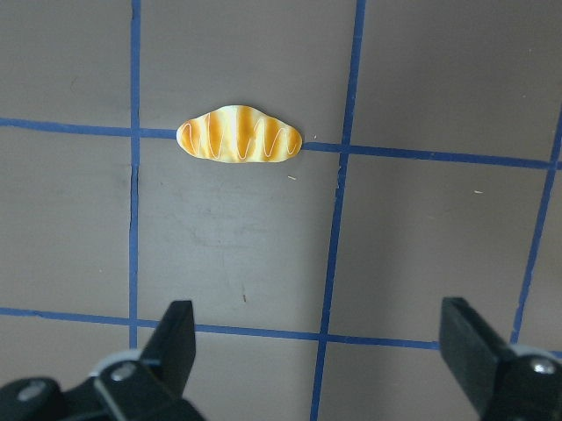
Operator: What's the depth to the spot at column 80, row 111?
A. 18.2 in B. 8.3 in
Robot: A.
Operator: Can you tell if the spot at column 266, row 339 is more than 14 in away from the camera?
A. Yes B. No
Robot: A.
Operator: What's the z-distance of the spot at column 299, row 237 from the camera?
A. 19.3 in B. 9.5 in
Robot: A.
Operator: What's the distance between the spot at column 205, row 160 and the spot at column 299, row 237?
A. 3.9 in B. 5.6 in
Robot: B.
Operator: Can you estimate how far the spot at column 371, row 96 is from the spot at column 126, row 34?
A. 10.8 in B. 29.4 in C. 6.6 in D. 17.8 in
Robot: A.
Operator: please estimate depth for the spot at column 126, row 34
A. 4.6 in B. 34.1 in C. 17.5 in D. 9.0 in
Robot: C.
